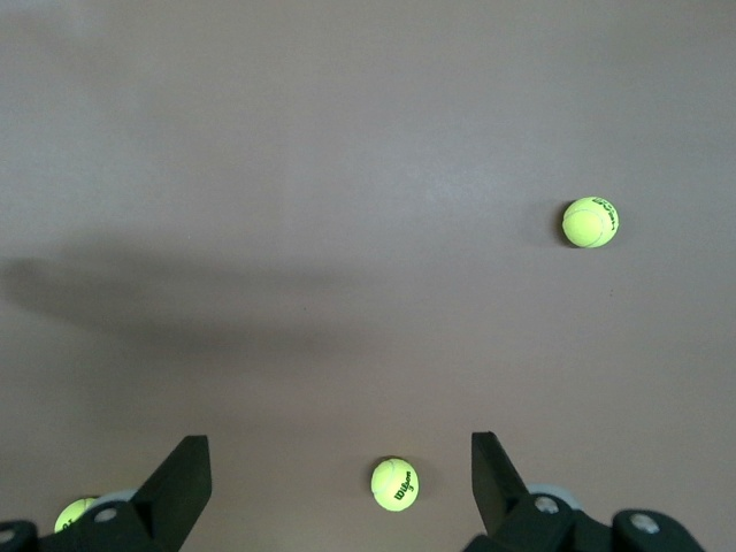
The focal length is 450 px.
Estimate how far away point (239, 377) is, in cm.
64.7
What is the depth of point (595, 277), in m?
0.621
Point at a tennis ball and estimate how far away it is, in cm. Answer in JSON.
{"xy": [591, 217], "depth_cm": 55.7}
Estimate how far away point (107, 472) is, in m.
0.671
